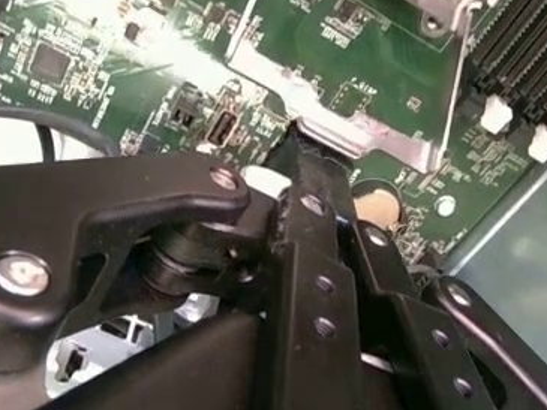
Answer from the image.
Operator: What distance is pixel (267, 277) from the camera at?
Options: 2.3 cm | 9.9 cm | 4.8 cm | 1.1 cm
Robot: 9.9 cm
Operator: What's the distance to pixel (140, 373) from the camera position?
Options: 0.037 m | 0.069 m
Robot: 0.069 m
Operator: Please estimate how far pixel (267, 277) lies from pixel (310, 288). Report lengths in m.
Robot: 0.010 m
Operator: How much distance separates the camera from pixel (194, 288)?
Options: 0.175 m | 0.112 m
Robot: 0.112 m
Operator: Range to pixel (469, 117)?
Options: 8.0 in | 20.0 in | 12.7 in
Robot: 8.0 in
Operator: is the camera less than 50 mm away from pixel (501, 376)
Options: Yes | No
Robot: No
